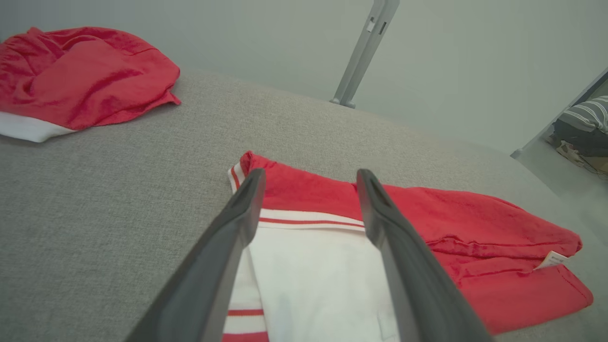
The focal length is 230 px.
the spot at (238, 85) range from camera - 368 mm
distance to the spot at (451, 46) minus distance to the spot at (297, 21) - 99 mm
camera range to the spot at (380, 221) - 83 mm
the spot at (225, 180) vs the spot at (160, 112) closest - the spot at (225, 180)
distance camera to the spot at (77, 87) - 210 mm
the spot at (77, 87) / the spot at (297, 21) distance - 499 mm
